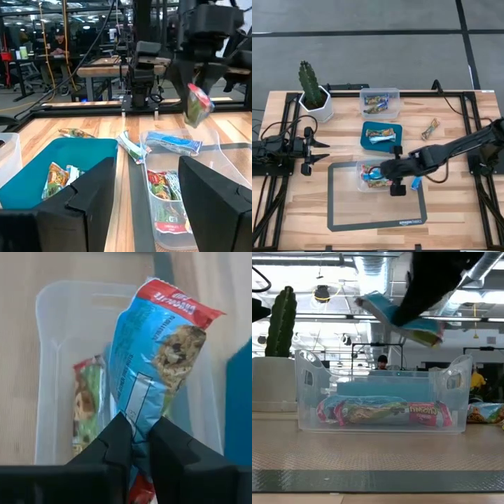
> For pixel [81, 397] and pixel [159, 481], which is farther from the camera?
The farther one is pixel [81, 397].
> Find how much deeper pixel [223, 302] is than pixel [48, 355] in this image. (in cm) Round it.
Something like 7cm.
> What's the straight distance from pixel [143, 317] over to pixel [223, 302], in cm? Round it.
Roughly 28cm in a straight line.
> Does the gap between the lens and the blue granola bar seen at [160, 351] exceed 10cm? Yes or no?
No.
